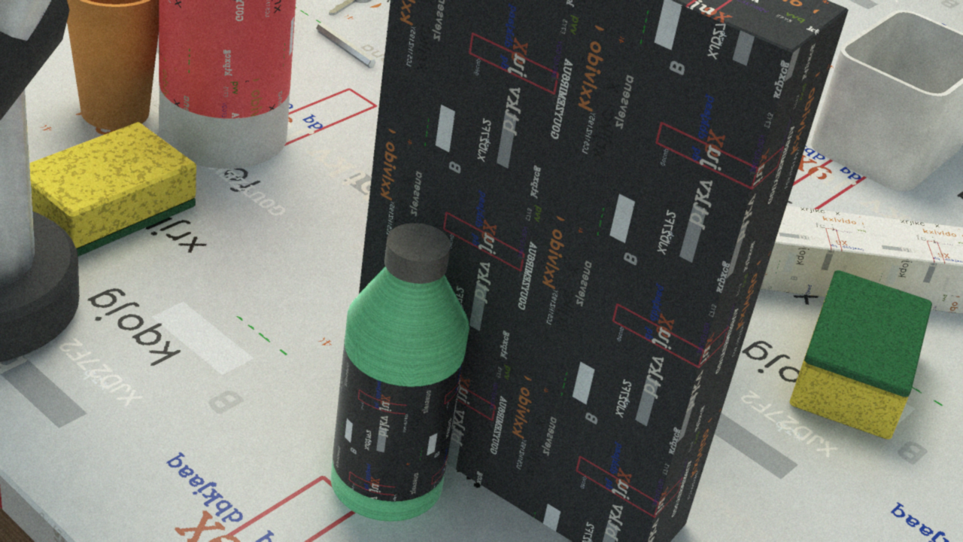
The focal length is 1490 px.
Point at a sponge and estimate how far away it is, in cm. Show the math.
Position in the image: (862, 354)
Endpoints: (812, 336), (915, 372)
Size in pixels = sqrt((915 - 812)^2 + (372 - 336)^2) = 109 px
Physical size ≈ 6.2 cm
Distance = focal length * physical size / size in pixels = 1490 * 6.2 / 109 = 84.8 cm
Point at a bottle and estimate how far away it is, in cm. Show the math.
Position in the image: (399, 381)
Endpoints: (342, 365), (460, 378)
Size in pixels = sqrt((460 - 342)^2 + (378 - 365)^2) = 119 px
Physical size ≈ 5.8 cm
Distance = focal length * physical size / size in pixels = 1490 * 5.8 / 119 = 72.6 cm
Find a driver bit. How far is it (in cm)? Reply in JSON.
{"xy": [345, 45], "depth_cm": 114.5}
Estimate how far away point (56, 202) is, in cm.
89.7
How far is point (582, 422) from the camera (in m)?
0.74
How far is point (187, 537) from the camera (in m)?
0.75
